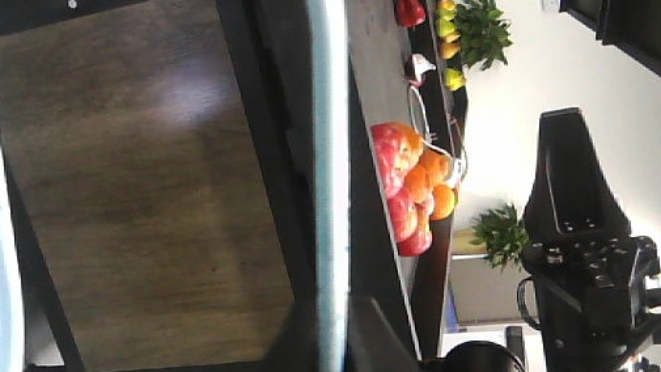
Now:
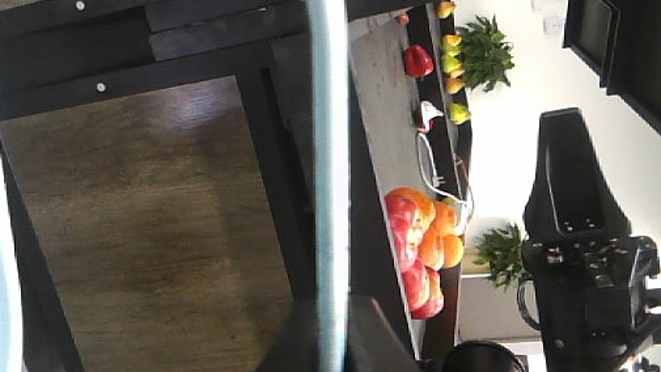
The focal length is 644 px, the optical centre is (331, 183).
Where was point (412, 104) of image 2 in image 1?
[404, 54]
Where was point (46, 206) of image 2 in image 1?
[19, 134]
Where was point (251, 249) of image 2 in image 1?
[231, 175]
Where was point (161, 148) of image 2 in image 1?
[136, 69]
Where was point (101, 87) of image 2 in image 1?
[73, 3]
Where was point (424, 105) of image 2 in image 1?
[416, 58]
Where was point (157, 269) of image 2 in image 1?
[135, 199]
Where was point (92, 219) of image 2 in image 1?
[67, 147]
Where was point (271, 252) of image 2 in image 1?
[252, 177]
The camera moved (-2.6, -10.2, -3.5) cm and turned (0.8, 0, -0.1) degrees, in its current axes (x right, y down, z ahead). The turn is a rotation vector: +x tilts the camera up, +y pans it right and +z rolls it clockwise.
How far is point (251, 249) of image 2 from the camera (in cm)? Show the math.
Match in image 1: (231, 175)
Lens distortion: small
Without the rotation = (231, 175) rotated by (-0.8, 0, 0.1) degrees = (231, 184)
Disparity in y = 184 - 249 = -65 px
Pixels from centre = 184 - 183 = 1 px
Depth = (focal length * move down - pixels from centre * move ahead) / disparity = (644 * (-10.2) - 1 * (-3.5)) / (-65) = (-6568.8 - (-3.5)) / (-65) = -6565.3 / (-65) = 101.0 cm
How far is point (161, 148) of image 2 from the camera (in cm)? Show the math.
Match in image 1: (136, 69)
Lens distortion: small
Without the rotation = (136, 69) rotated by (-0.8, 0, 0.1) degrees = (137, 78)
Disparity in y = 78 - 148 = -70 px
Pixels from centre = 78 - 183 = -105 px
Depth = (focal length * move down - pixels from centre * move ahead) / disparity = (644 * (-10.2) - (-105) * (-3.5)) / (-70) = (-6568.8 - 367.5) / (-70) = -6936.3 / (-70) = 99.1 cm
